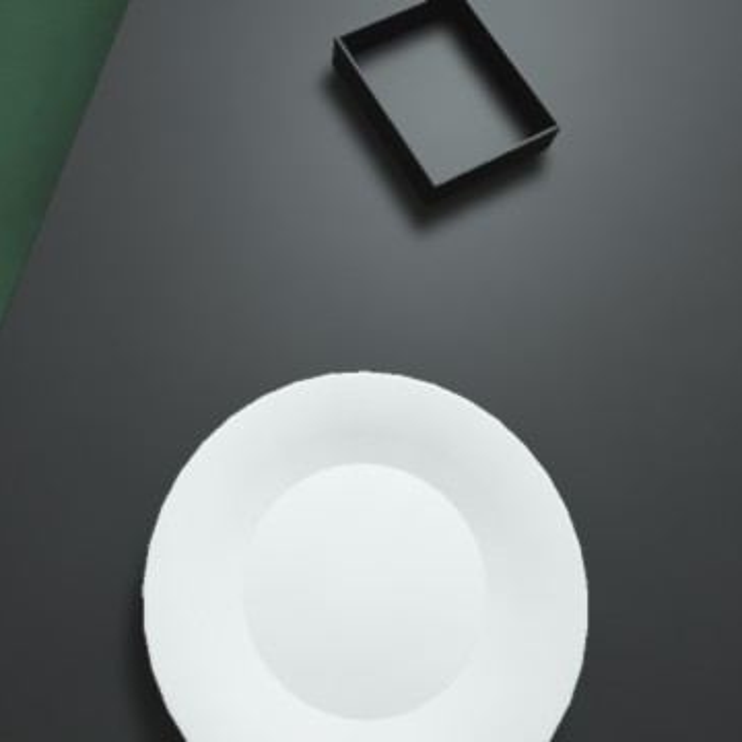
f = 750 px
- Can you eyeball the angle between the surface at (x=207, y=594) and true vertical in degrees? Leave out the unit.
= 69
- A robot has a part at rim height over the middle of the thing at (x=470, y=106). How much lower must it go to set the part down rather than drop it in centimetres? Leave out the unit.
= 2.7
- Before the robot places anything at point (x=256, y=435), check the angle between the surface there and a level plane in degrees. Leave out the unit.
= 23
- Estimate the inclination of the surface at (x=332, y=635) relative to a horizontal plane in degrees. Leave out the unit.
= 0
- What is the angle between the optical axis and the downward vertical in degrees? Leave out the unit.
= 19
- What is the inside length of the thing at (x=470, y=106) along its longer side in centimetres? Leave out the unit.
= 13.6
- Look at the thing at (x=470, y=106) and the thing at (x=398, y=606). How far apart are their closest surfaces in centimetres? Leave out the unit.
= 13.8
